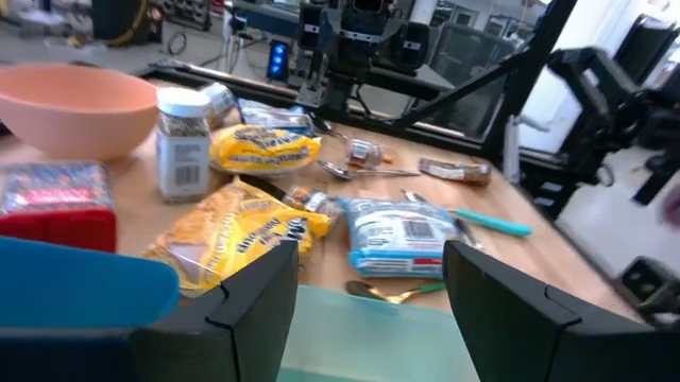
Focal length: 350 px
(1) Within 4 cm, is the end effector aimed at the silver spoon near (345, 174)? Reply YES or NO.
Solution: NO
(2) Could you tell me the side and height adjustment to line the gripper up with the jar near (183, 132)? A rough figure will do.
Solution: Left: 16 cm; up: 0 cm
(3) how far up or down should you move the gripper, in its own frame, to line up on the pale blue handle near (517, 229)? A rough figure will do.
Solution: Down: 15 cm
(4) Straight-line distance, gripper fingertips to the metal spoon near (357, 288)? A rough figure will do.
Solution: 21 cm
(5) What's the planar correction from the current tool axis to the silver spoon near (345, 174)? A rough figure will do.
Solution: Left: 1 cm; down: 9 cm
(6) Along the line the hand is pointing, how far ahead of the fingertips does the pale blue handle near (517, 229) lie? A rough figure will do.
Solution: 33 cm
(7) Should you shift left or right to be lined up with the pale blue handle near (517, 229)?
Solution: Right
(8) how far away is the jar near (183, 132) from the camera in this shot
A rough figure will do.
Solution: 31 cm
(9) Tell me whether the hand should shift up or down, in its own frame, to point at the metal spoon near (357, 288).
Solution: Down
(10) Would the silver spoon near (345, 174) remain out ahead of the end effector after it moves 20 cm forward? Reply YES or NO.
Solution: YES
